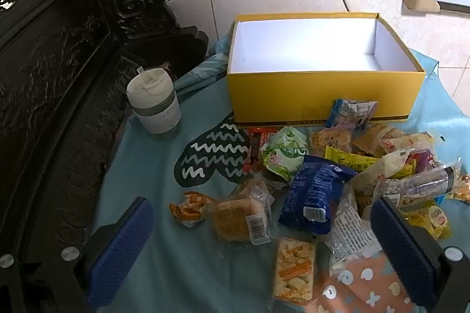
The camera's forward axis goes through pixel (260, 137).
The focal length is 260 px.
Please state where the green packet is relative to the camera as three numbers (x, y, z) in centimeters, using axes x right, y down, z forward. 3.5, 4.3, 39.3
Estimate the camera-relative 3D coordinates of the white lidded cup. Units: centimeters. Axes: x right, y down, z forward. -17.0, -3.2, 39.8
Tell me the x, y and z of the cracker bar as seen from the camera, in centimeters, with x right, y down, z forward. 3.9, 17.0, 27.5
